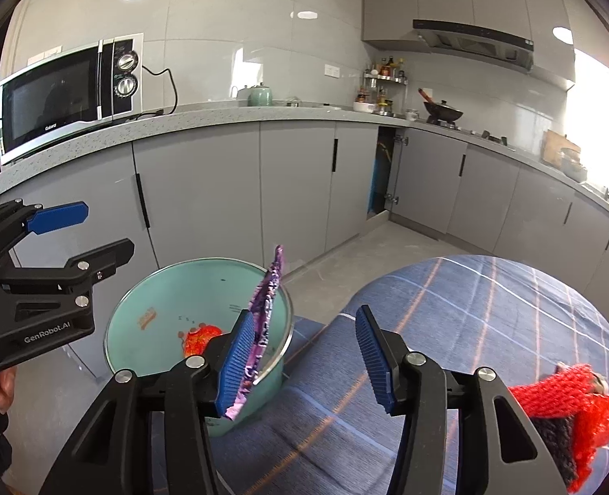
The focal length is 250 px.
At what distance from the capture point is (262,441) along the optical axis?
0.414 feet

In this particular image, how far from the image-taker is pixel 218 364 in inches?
2.94

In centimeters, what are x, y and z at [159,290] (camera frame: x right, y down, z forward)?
(-20.1, 5.9, 30.4)

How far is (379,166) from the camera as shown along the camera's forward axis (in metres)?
1.671

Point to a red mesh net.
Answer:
(566, 407)

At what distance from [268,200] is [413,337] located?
2.418 ft

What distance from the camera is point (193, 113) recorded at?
516 mm

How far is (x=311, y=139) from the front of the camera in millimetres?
893

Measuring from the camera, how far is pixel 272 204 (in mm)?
892

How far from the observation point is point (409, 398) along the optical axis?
6.1 cm

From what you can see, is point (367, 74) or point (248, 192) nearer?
point (248, 192)

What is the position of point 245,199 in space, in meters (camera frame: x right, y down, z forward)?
(-0.191, -0.156, 0.790)

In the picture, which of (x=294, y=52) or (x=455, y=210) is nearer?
(x=294, y=52)

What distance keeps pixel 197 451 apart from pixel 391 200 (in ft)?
6.286

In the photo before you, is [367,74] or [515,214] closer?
[515,214]

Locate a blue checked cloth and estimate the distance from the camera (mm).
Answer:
(447, 316), 232 mm

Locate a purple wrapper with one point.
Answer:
[264,309]

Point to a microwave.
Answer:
(69, 97)

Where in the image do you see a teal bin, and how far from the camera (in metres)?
(170, 304), 0.325 metres

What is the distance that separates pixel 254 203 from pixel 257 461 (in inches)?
30.65

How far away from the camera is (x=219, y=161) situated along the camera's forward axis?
0.660 m

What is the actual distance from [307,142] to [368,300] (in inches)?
30.49
